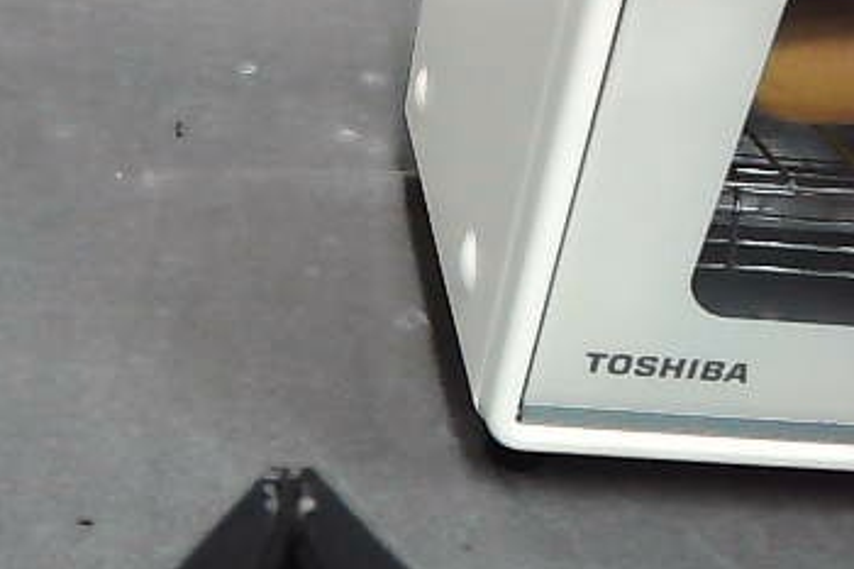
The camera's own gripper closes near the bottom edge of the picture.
### The oven at pixel (757, 84) is the target. How far do I shift sideways and vertically to align, in centimeters? Tell me briefly.
About 9.4cm right and 2.9cm up.

### Compute the distance along the gripper's forward axis from the finger tips to the oven at pixel (757, 84). Give it in centimeters. Tell me briefly.
About 12.1cm.

